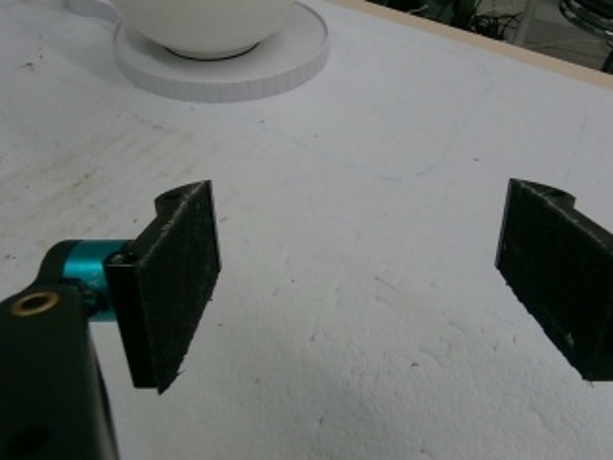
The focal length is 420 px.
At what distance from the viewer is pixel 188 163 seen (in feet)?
0.81

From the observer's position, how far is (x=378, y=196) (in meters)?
0.23

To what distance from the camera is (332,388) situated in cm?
16.1

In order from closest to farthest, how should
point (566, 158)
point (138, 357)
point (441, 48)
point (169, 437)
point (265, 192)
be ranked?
point (138, 357)
point (169, 437)
point (265, 192)
point (566, 158)
point (441, 48)

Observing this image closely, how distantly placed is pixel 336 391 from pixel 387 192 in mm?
116

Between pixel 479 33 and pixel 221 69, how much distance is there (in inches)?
71.80

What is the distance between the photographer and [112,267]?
0.07 m

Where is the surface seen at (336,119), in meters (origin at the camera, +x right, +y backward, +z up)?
(0.020, -0.279, 0.074)

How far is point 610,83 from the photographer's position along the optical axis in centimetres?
33.1

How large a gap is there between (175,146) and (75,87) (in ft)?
0.35

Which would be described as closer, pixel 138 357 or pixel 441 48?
pixel 138 357

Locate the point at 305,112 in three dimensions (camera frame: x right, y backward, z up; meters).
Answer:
(0.000, -0.284, 0.080)

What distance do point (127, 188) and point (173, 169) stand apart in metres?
0.03

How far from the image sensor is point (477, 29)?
1744 mm

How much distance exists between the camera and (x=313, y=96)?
29.7 centimetres

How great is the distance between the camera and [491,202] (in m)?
0.23

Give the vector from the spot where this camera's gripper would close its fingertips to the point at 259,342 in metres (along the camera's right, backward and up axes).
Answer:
(-0.033, -0.062, -0.040)

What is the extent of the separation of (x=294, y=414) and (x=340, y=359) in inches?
1.11

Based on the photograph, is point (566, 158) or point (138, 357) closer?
point (138, 357)

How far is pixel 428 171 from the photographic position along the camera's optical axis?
0.25 m

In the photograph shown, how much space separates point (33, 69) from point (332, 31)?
0.24 m

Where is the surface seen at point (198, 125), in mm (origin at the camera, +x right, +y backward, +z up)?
(-69, -272, 67)

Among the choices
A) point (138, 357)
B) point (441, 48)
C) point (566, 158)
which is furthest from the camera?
point (441, 48)

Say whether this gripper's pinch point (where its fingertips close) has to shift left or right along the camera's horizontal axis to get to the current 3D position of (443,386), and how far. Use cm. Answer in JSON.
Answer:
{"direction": "right", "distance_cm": 4.0}

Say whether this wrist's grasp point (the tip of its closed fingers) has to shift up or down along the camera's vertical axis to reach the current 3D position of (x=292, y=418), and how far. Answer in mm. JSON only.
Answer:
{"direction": "down", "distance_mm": 63}

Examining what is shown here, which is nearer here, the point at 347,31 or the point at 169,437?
the point at 169,437

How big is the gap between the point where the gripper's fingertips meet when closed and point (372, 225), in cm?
10.7
